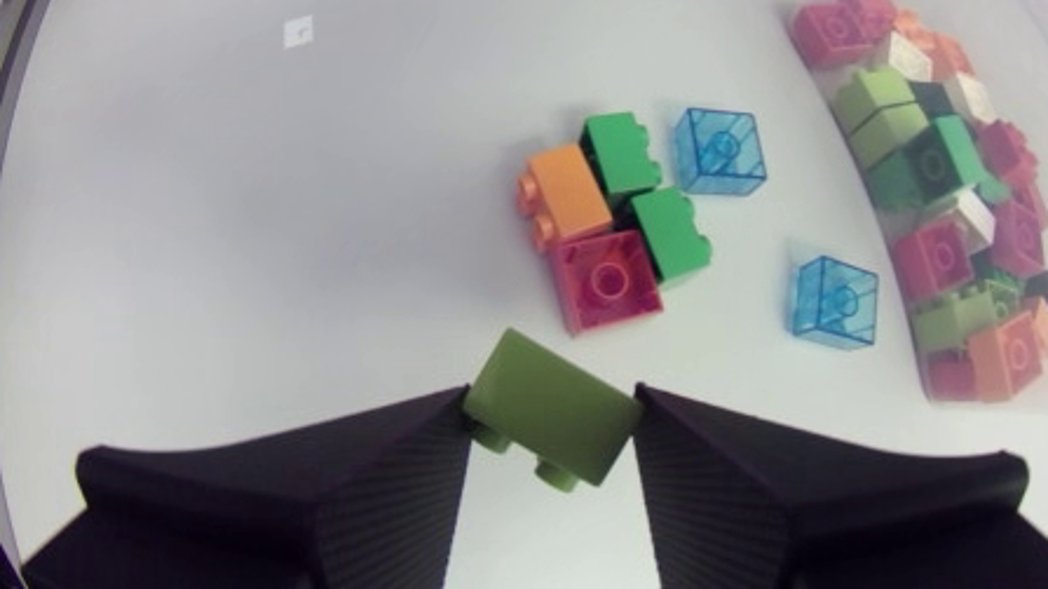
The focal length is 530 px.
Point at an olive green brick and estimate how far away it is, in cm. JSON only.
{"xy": [556, 402], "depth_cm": 9.9}
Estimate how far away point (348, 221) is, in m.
0.202
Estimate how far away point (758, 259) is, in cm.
22.0
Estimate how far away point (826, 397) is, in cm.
20.6
